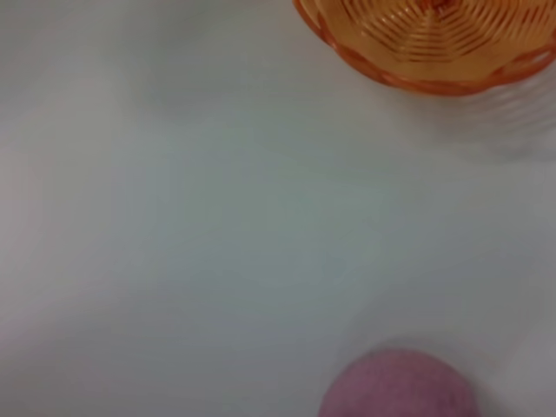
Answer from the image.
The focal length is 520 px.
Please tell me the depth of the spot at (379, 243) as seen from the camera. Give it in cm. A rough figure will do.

roughly 22 centimetres

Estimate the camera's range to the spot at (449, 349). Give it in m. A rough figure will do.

roughly 0.21 metres

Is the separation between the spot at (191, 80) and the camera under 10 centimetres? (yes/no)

no

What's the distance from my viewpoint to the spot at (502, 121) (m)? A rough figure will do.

roughly 0.22 metres

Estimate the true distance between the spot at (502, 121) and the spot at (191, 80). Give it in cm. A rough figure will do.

roughly 14 centimetres

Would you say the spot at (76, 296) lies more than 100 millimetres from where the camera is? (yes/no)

yes

